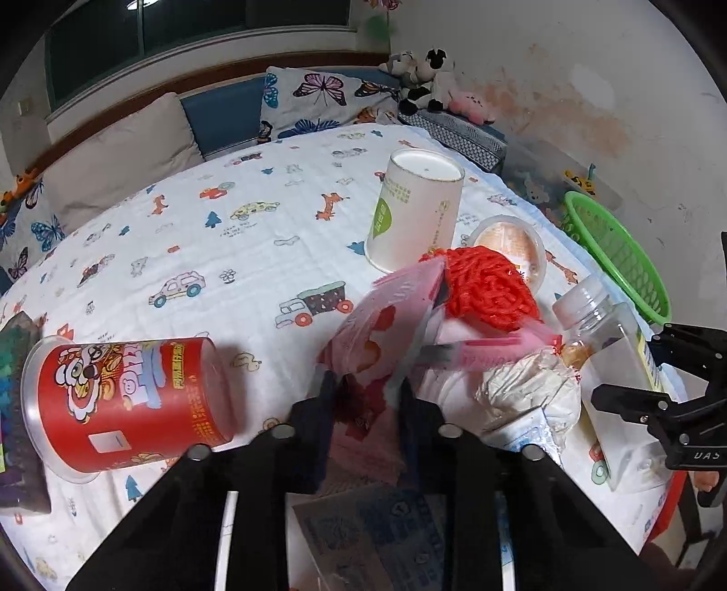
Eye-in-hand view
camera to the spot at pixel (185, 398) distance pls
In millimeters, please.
Somewhere near 96 millimeters.
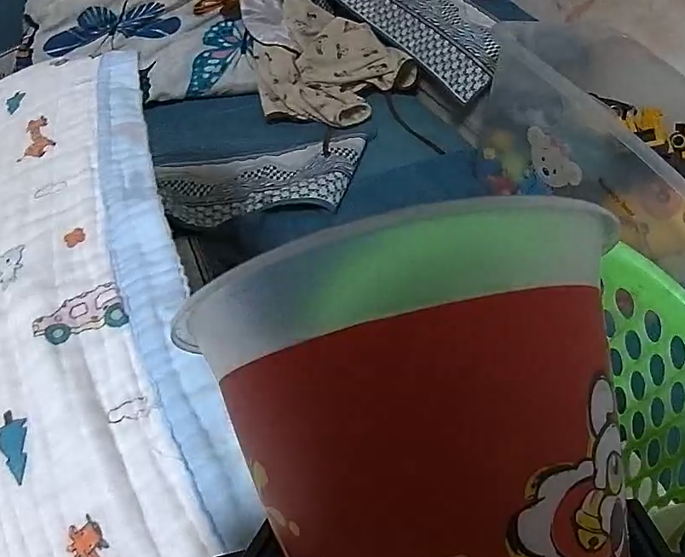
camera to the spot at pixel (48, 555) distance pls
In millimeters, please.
Somewhere near 155 millimeters.
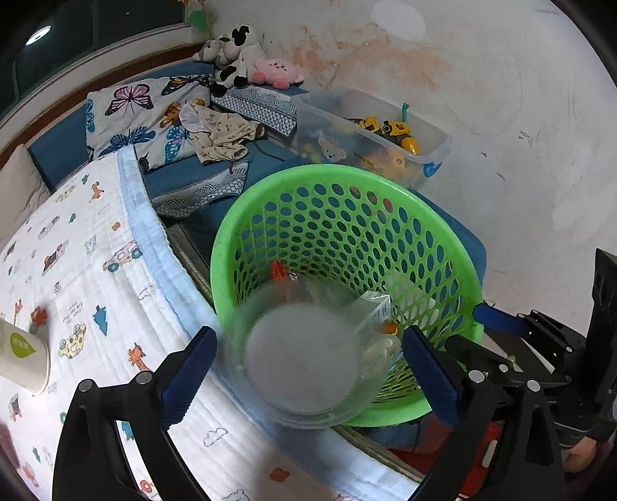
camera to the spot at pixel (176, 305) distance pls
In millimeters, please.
Somewhere near 167 millimeters.
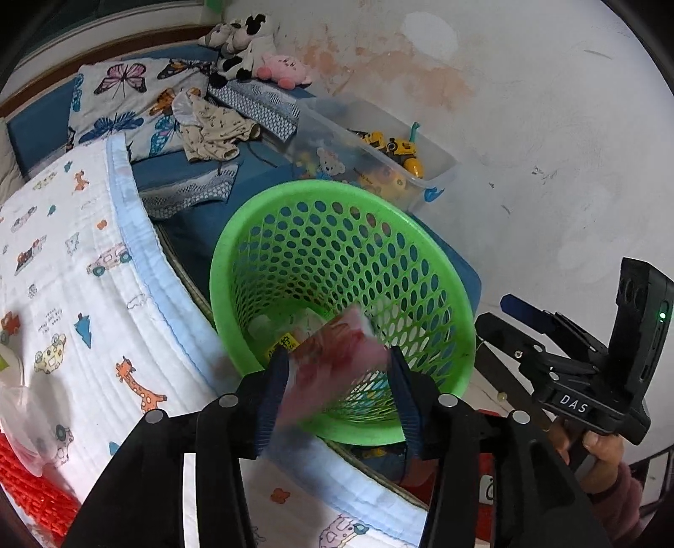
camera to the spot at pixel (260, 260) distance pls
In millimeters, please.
Somewhere near 295 millimeters.
